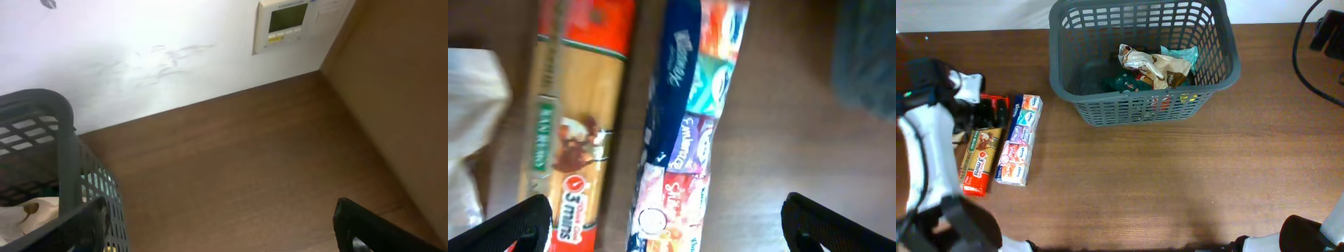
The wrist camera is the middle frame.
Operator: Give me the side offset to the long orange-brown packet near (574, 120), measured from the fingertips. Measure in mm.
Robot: 92 mm left.
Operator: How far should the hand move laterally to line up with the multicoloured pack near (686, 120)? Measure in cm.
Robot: 1.3 cm right.
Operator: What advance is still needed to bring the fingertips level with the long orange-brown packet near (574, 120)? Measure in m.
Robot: Around 0.125 m.
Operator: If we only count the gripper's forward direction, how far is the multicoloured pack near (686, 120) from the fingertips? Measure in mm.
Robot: Around 109 mm.
